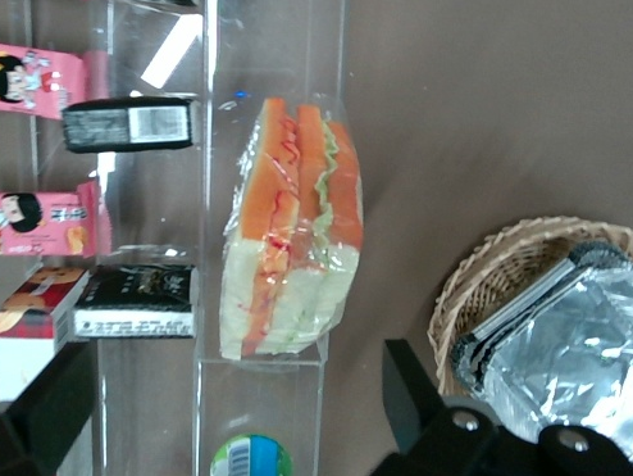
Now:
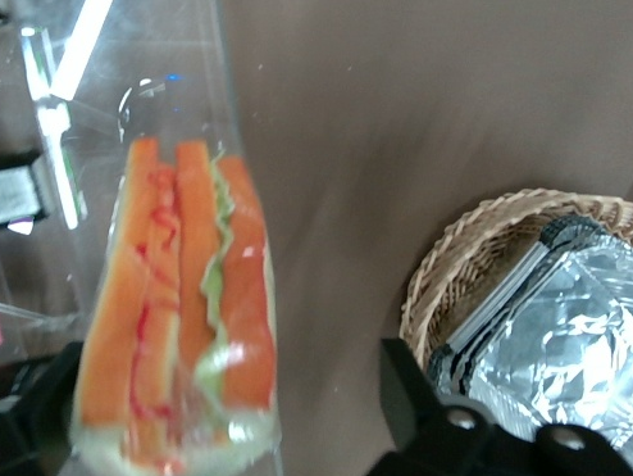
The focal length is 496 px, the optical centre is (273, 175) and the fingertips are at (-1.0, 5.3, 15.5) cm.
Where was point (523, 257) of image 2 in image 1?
[551, 270]
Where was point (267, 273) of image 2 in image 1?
[358, 190]
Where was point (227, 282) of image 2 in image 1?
[332, 188]
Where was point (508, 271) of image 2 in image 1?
[535, 281]
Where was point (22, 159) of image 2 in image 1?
[182, 100]
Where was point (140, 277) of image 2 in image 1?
[276, 173]
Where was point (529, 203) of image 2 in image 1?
[564, 224]
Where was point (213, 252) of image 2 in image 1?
[323, 170]
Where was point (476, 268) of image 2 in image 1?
[507, 280]
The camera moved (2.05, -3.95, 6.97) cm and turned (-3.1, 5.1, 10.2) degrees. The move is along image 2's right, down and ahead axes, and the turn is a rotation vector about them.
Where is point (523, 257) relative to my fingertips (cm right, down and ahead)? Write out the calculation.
Same point in image 1: (551, 270)
Lens distortion: small
With the camera's turn undone = (551, 270) rotated by (3.1, -5.1, -10.2) degrees = (504, 195)
Disparity in y = 195 - 257 = -62 px
Pixels from centre = 195 - 175 = 20 px
Depth = (focal length * move down - pixels from centre * move ahead) / disparity = (496 * (-3.95) - 20 * 6.97) / (-62) = (-1959.2 - 139.4) / (-62) = -2098.6 / (-62) = 33.8 cm
Right of the camera: about 17.2 cm
Down from the camera: about 5.7 cm
Offset = (right, down, depth) - fingertips = (17.2, 5.7, 33.8) - (-1.0, 5.3, 15.5) = (18.2, 0.4, 18.3) cm
Between the fingers? no
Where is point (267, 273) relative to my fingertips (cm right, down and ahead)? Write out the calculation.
Same point in image 1: (358, 190)
Lens distortion: small
With the camera's turn undone = (358, 190) rotated by (3.1, -5.1, -10.2) degrees = (312, 152)
Disparity in y = 152 - 273 = -121 px
Pixels from centre = 152 - 175 = -23 px
Depth = (focal length * move down - pixels from centre * move ahead) / disparity = (496 * (-3.95) - (-23) * 6.97) / (-121) = (-1959.2 - (-160.31)) / (-121) = -1798.89 / (-121) = 14.9 cm
Right of the camera = (x - centre x) * depth / focal length = (267 - 273) * 14.9 / 496 = -0.2 cm
Down from the camera = (y - centre y) * depth / focal length = (273 - 175) * 14.9 / 496 = 2.9 cm
Offset = (right, down, depth) - fingertips = (-0.2, 2.9, 14.9) - (-1.0, 5.3, 15.5) = (0.8, -2.4, -0.6) cm
Between the fingers? no
